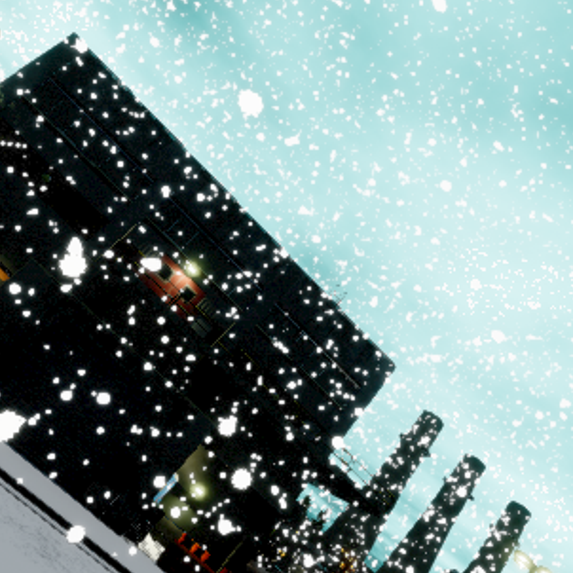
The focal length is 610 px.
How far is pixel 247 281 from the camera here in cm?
3368

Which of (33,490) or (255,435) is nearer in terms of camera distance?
(33,490)

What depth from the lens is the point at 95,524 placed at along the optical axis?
20799 millimetres

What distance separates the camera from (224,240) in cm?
3339

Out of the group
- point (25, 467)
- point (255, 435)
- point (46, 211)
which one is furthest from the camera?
point (255, 435)

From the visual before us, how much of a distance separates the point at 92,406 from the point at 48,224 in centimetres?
1136

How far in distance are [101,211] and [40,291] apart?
9.67 m

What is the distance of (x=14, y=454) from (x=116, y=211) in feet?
46.3

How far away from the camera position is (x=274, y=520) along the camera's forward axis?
106ft

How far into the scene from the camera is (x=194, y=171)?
33.0 m

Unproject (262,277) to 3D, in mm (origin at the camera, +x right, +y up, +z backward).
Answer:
(-1143, 489, -33862)

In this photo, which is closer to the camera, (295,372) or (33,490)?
(33,490)

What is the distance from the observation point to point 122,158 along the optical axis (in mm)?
32176

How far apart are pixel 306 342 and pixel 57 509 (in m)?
18.3

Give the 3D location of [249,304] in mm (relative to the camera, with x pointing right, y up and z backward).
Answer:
(-1843, -961, -33509)

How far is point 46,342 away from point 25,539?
9590 millimetres

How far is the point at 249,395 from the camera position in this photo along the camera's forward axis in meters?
31.2

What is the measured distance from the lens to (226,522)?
728cm

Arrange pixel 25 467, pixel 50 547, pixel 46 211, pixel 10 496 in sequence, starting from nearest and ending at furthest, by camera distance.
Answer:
1. pixel 50 547
2. pixel 10 496
3. pixel 25 467
4. pixel 46 211

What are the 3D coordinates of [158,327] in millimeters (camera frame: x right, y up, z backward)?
(-6288, -2039, -31728)

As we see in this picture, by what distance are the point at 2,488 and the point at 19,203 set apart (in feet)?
55.4

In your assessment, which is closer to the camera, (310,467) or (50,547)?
(50,547)

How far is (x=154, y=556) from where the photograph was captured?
2559 centimetres
